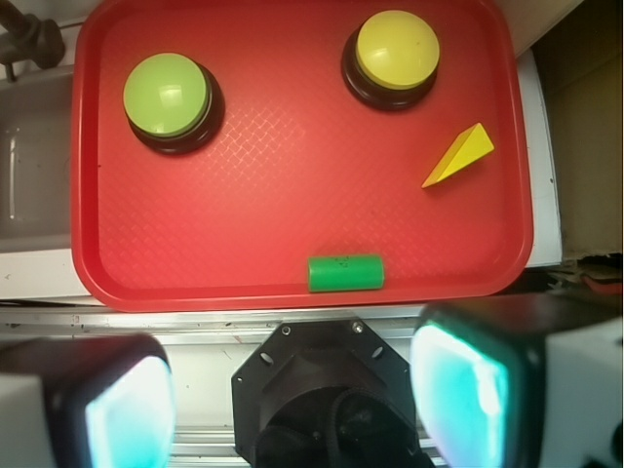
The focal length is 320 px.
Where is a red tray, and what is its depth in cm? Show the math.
Pixel: (274, 195)
Edges: (72, 155), (526, 155)
Span in the image = 526 − 72 = 454 px
Actual span ≈ 41.1 cm
Distance = focal length × actual span ÷ span in the image = 320 × 41.1 ÷ 454 = 29.0 cm
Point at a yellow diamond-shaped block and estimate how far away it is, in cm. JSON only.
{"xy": [458, 156], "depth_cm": 27.1}
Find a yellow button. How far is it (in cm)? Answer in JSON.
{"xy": [395, 55], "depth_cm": 26.4}
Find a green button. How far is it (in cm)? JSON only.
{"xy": [169, 100], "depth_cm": 25.3}
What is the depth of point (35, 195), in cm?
28.7
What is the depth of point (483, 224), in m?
0.293
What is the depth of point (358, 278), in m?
0.264
